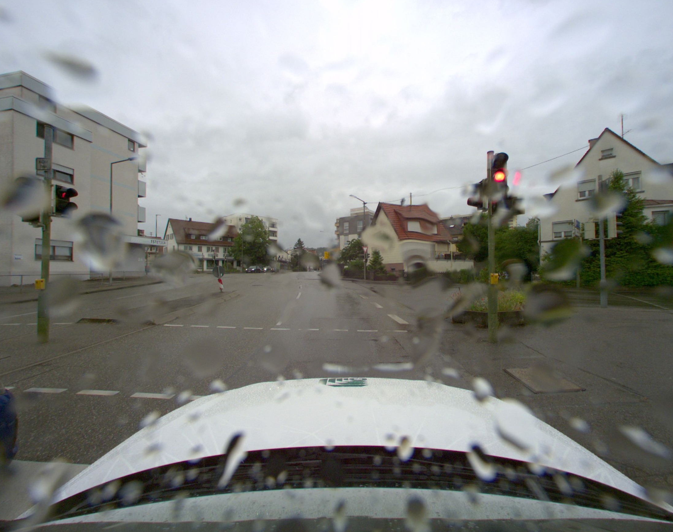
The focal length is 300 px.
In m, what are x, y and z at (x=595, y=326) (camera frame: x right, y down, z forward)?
(5.50, 1.26, 6.25)

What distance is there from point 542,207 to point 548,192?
4.59 metres

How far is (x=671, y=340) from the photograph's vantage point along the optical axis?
197 inches

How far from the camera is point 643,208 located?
60.7ft

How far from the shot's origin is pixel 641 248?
700 inches

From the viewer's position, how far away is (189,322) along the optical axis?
8009mm

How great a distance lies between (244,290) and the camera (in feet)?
58.3

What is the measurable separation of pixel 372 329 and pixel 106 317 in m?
6.80

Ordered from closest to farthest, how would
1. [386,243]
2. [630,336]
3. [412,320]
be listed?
[630,336]
[412,320]
[386,243]

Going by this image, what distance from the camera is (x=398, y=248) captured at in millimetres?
33304

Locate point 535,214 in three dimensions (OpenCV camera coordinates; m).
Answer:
(19.66, -4.97, 29.17)

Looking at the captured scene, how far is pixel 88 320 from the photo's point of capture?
769 centimetres

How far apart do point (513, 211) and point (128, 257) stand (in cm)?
3515

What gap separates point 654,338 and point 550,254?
18.5 meters

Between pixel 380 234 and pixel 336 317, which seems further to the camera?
pixel 380 234

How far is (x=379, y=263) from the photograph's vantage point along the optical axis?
32064 mm

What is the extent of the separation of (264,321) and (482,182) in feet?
20.5

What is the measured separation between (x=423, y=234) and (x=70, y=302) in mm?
30845

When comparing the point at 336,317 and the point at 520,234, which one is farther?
the point at 520,234

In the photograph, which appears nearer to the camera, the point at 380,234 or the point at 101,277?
the point at 101,277

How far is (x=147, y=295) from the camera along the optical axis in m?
14.9

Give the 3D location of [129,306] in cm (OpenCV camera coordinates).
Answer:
(-750, 147, 1081)

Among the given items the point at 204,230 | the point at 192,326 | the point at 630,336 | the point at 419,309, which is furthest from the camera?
the point at 204,230
